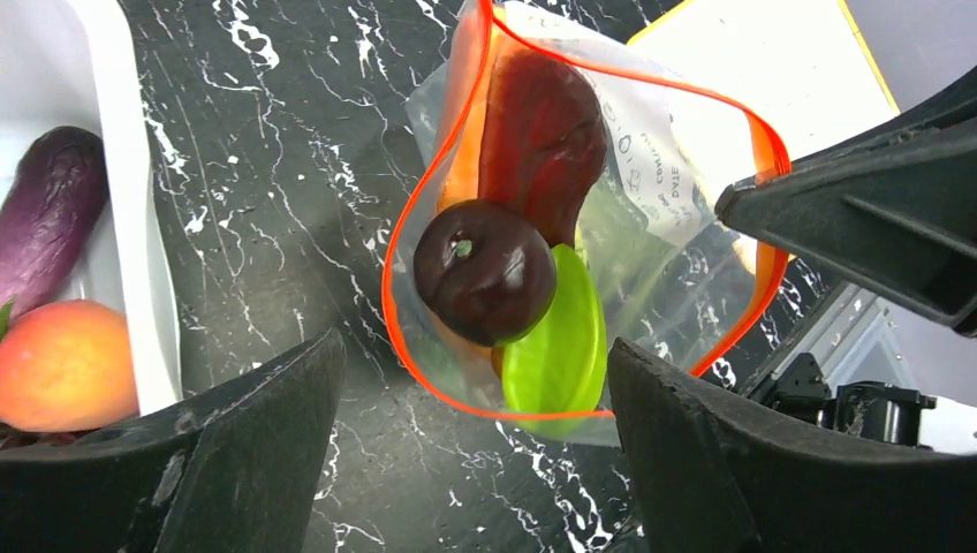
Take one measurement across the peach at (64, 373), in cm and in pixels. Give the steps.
True span: about 6.8 cm
Opposite edges: (56, 302), (71, 431)
Span in the image = sqrt((71 - 56)^2 + (431 - 302)^2) = 130 px
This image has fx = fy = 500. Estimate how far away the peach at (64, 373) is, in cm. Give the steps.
Distance from the camera = focal length * true span / span in the image = 500 * 6.8 / 130 = 26.2 cm
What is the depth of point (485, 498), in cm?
41.1
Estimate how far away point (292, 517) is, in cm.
10.5
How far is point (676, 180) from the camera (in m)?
0.191
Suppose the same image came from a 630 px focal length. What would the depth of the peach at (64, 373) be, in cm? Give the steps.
Distance from the camera = focal length * true span / span in the image = 630 * 6.8 / 130 = 33.0 cm
